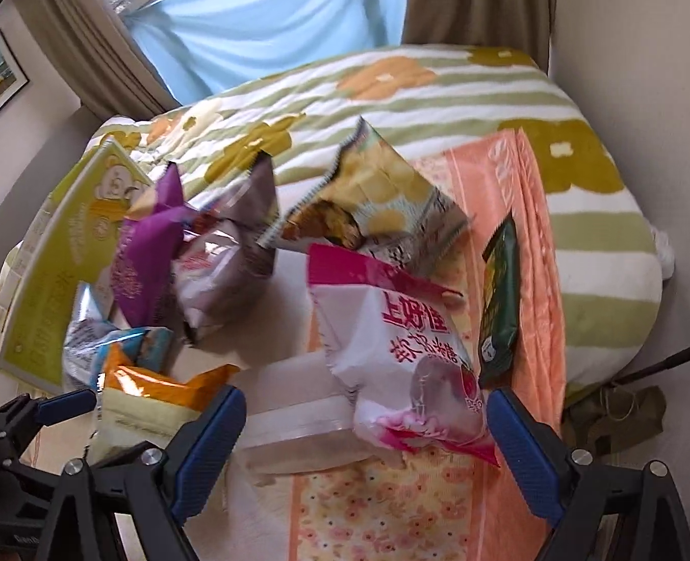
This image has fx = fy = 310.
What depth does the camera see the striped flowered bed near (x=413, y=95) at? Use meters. around 0.555 meters
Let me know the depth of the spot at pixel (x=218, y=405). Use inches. around 3.6 inches
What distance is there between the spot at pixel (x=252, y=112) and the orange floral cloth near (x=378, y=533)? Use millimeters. around 883 millimeters
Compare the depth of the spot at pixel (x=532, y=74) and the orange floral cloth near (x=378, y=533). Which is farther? the spot at pixel (x=532, y=74)
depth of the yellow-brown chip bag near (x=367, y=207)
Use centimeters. around 14.0 centimeters
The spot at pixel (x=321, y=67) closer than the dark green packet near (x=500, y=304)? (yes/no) no
